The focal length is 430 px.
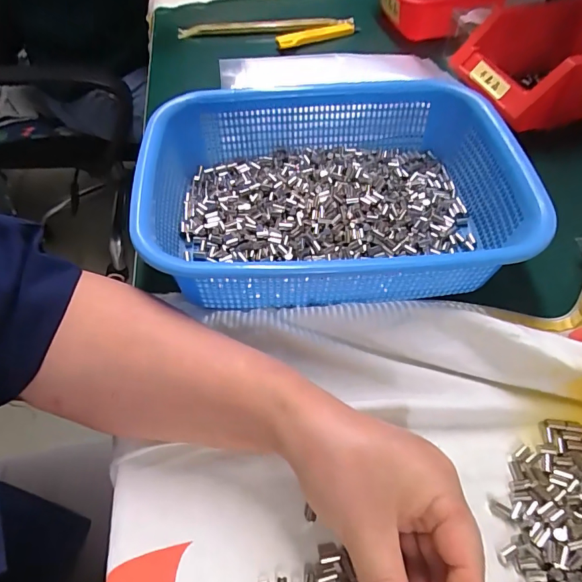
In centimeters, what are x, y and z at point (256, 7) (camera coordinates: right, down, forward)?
(-5.4, -44.3, 67.8)

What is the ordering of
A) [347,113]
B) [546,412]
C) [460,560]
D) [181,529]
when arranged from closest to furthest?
[460,560]
[181,529]
[546,412]
[347,113]

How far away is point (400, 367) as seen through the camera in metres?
0.29

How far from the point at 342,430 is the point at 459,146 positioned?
1.006 feet

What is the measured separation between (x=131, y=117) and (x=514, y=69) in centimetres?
75.3

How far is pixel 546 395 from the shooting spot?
282 mm

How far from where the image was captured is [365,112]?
39.4 cm

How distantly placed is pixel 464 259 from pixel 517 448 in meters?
0.12

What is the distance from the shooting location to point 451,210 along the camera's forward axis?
38.5cm

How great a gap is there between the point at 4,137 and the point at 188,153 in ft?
2.83

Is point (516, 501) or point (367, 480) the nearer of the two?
point (367, 480)

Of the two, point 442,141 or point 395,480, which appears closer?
point 395,480

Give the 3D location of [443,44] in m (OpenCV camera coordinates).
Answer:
(0.197, -0.319, 0.561)

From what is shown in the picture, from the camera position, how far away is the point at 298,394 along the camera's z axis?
22.8 cm

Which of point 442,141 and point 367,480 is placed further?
point 442,141

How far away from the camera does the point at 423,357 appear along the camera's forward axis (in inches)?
11.47

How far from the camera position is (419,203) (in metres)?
0.38

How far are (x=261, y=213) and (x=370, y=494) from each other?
239mm

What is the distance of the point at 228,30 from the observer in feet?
1.96

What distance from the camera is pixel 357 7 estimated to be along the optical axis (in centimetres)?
69.3

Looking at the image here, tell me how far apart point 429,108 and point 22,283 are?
0.35 m

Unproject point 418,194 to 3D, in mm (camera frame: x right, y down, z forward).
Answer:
(113, -85, 384)

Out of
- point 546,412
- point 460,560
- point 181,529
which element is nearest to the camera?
point 460,560
